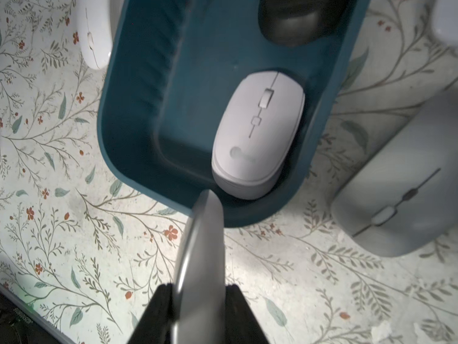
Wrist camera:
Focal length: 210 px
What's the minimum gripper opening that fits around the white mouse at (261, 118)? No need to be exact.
6 centimeters

